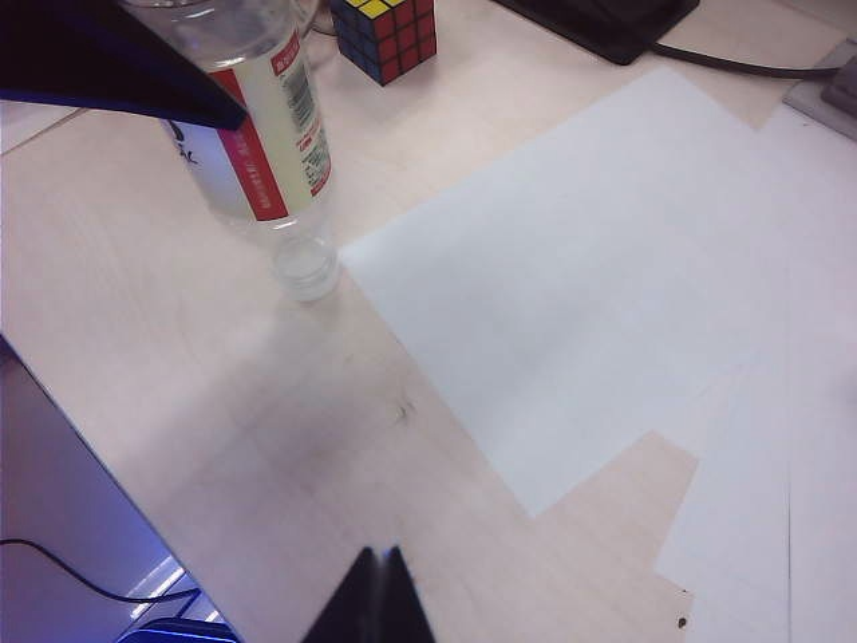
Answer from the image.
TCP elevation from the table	23.0 cm
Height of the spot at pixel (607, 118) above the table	0.0 cm
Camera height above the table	33.1 cm
